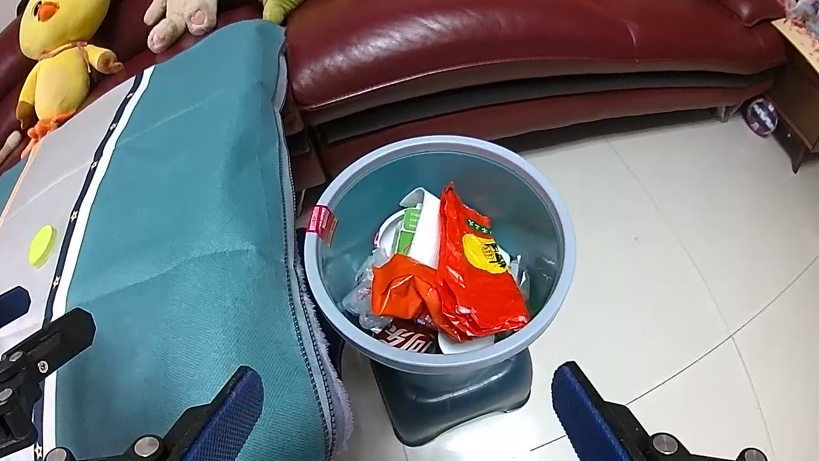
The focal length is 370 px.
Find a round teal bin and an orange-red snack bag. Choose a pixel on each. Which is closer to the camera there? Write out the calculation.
Round teal bin: at (495, 182), depth ≈ 37.2 cm
Orange-red snack bag: at (481, 298), depth ≈ 28.1 cm
Compare the depths: 28.1 < 37.2
Closer to the camera: orange-red snack bag
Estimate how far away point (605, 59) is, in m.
0.60
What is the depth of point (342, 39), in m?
0.54
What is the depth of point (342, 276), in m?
0.36
